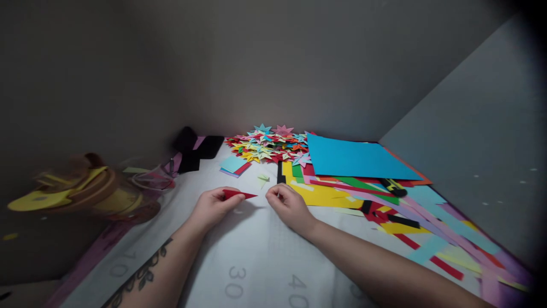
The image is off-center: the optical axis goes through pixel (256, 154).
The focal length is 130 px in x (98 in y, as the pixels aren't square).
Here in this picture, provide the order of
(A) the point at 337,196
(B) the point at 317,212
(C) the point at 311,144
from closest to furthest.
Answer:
(B) the point at 317,212
(A) the point at 337,196
(C) the point at 311,144

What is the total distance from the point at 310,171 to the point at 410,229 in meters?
0.250

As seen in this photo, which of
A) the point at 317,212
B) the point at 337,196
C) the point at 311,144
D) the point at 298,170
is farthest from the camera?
the point at 311,144

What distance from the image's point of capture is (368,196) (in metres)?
0.347

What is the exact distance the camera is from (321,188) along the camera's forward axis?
14.25 inches

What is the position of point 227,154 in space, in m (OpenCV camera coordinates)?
(-0.106, 0.000, 0.497)

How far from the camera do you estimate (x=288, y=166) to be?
0.435m

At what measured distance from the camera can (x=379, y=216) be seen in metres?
0.310

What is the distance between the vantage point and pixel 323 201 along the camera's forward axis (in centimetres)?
33.6

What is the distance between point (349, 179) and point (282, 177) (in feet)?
0.623

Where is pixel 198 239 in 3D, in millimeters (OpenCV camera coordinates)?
(-100, 195, 231)

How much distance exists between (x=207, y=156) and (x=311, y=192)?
369mm

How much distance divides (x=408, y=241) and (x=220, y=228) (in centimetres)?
38.3

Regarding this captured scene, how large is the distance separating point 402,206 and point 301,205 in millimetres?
284

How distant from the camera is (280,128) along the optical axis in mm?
524

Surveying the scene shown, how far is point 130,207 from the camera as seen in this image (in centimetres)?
24.8

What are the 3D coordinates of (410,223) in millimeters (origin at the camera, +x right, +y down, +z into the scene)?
(345, 205, 301)

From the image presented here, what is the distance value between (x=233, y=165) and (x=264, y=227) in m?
0.239

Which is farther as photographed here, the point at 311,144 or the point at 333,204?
the point at 311,144

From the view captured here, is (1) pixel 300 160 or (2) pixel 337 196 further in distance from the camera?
(1) pixel 300 160

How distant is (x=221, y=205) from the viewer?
253mm

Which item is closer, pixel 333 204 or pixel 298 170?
pixel 333 204

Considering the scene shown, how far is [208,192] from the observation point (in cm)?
27.0
